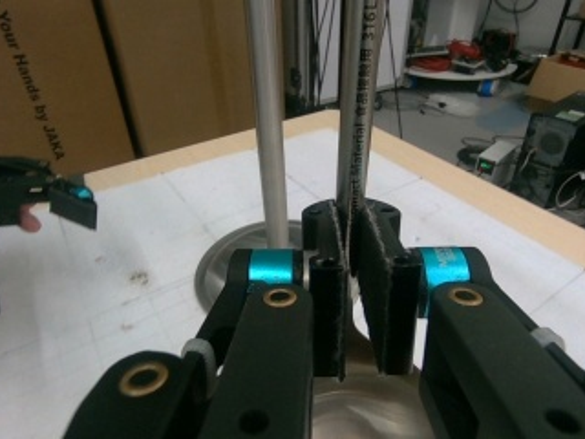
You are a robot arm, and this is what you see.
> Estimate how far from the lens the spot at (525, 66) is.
273.6 cm
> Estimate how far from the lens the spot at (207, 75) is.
180.8 cm
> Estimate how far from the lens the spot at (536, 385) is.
4.7 cm
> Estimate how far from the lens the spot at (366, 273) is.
9.5 cm
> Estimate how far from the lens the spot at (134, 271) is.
36.4 cm
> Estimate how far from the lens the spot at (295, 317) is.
6.2 cm
